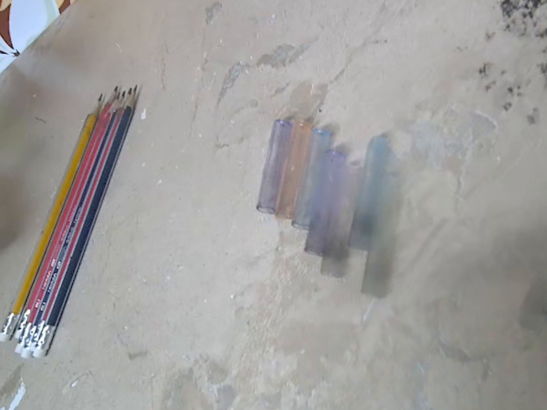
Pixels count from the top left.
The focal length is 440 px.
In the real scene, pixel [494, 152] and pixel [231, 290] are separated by 13.7 cm, point to point.
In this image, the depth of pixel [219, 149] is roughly 27.0 cm.
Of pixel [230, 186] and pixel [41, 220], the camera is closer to pixel [230, 186].
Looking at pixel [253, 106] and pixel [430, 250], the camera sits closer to pixel [430, 250].
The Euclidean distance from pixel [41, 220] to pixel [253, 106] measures 22.0 cm.
